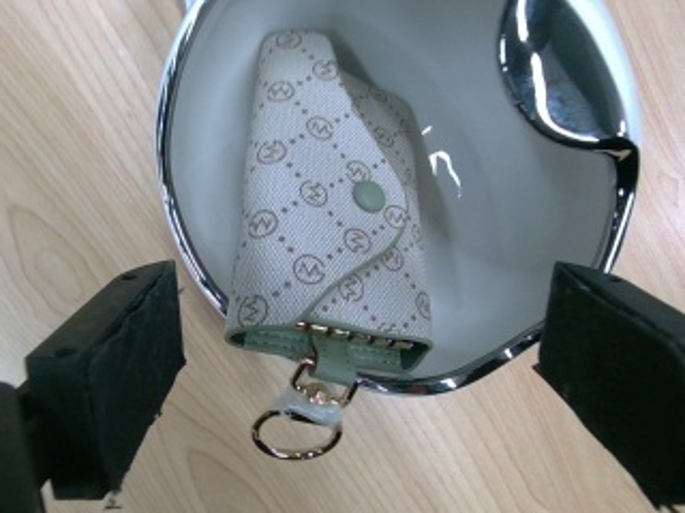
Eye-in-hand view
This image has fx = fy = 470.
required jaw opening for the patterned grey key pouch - 5.3 cm
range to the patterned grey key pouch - 12.2 cm
